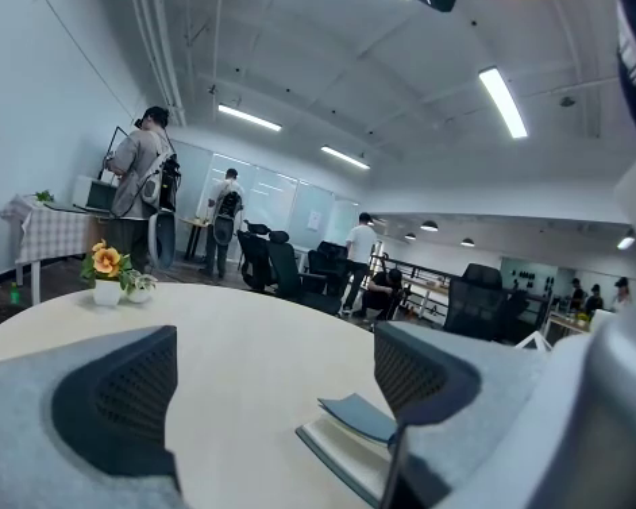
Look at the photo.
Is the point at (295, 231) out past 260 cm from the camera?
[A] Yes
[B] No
[A]
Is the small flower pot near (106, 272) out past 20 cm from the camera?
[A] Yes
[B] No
[A]
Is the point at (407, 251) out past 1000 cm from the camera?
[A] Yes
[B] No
[B]
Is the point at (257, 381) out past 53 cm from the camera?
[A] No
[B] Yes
[A]
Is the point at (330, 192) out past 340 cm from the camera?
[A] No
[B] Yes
[B]
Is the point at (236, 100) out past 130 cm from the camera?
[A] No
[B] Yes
[B]
